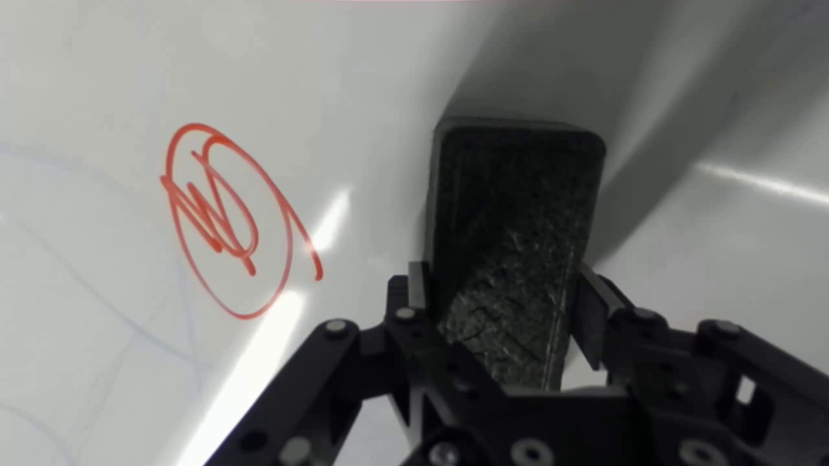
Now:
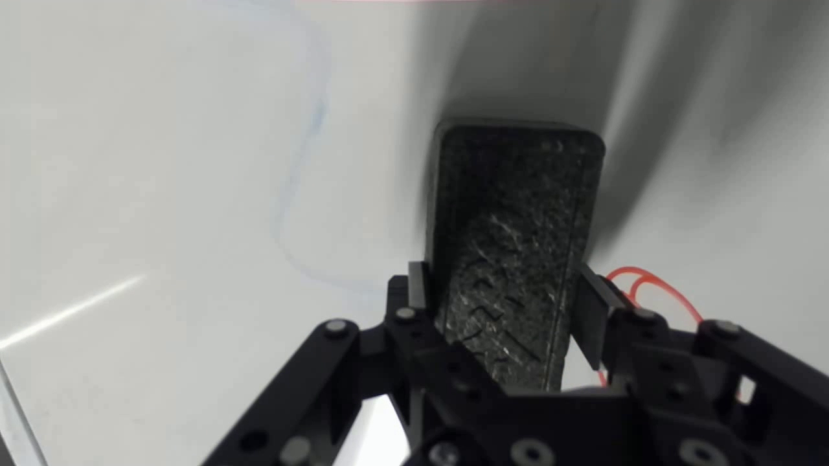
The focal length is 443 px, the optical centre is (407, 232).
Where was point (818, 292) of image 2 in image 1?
[389, 165]
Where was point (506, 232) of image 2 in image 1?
moved
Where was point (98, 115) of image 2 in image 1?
out of view
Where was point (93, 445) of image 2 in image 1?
out of view
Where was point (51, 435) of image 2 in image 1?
out of view
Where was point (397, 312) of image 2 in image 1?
on the gripper
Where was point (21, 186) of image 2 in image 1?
out of view
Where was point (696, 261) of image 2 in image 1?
[270, 122]
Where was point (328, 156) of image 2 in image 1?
out of view
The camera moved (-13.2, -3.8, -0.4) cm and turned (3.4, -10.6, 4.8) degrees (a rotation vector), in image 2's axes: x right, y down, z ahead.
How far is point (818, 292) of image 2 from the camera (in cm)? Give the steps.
In image 1: (389, 165)
Lens distortion: small
With the camera's turn undone = (389, 165) rotated by (-3.4, 10.6, -4.8) degrees = (467, 190)
Disparity in x = 467 - 818 = -351 px
Pixels from centre = 467 - 407 = 60 px
Depth = (focal length * move right - pixels from centre * move ahead) / disparity = (443 * (-13.2) - 60 * (-0.4)) / (-351) = (-5847.6 - (-24)) / (-351) = -5823.6 / (-351) = 16.6 cm
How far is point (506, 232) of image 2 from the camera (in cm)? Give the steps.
In image 1: it moved, so can't triangulate
Depth by eye: about 14.4 cm
